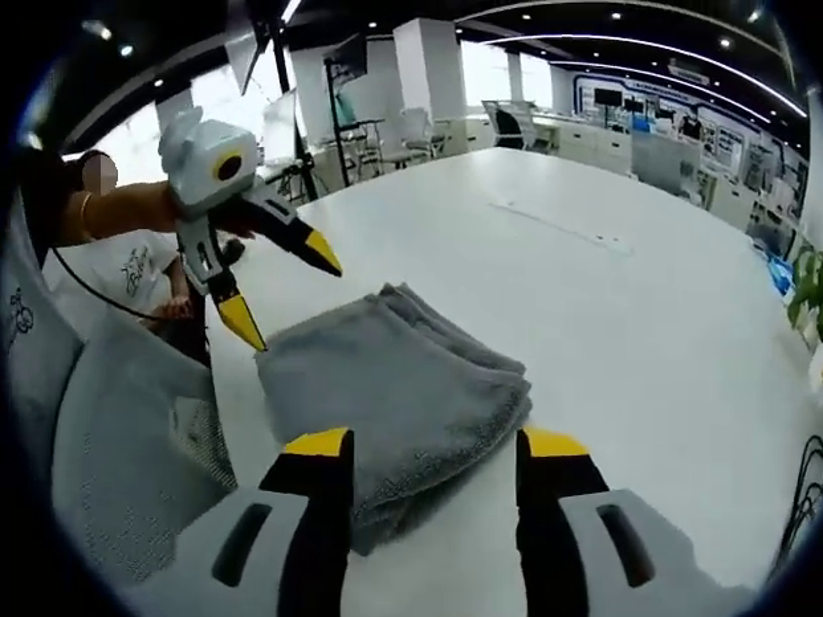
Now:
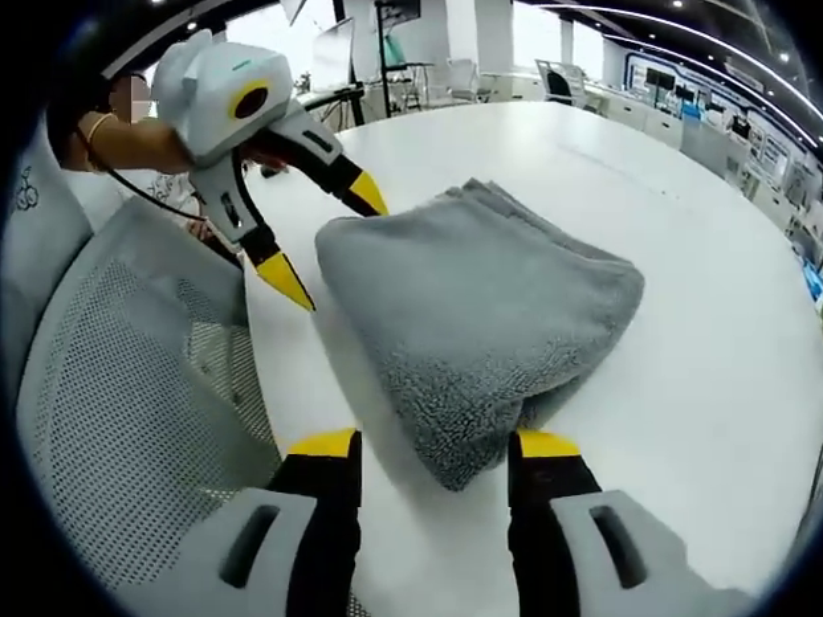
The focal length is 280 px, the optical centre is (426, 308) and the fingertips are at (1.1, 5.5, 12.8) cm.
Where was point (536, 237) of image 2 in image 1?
[430, 348]
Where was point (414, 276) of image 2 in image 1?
[330, 389]
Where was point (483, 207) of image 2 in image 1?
[392, 314]
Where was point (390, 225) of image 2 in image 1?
[316, 339]
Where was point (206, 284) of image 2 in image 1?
[180, 379]
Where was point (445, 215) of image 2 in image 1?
[361, 325]
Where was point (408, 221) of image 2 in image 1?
[331, 334]
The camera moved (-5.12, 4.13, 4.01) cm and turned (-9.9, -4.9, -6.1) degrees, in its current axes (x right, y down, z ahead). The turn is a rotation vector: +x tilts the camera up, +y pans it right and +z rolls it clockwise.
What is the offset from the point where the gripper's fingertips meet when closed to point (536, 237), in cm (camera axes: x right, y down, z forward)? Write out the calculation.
In image 1: (430, 348)
Lens distortion: too large to triangulate
Depth by eye ≈ 17.7 cm
Right of the camera ≈ 7.5 cm
Down from the camera ≈ -4.9 cm
Offset = (right, down, depth) - fingertips = (7.5, -4.9, 17.7) - (1.1, 5.5, 12.8) = (6.4, -10.4, 4.9) cm
If I closed now, would that point be between the fingertips? no
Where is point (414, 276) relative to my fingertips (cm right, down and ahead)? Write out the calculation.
In image 1: (330, 389)
Lens distortion: too large to triangulate
Depth by eye ≈ 15.7 cm
Right of the camera = (x - centre x) × depth / focal length = (414 - 426) × 15.7 / 280 = -0.7 cm
Down from the camera = (y - centre y) × depth / focal length = (276 - 308) × 15.7 / 280 = -1.8 cm
Offset = (right, down, depth) - fingertips = (-0.7, -1.8, 15.7) - (1.1, 5.5, 12.8) = (-1.8, -7.3, 2.9) cm
If I closed now, would that point be between the fingertips? no
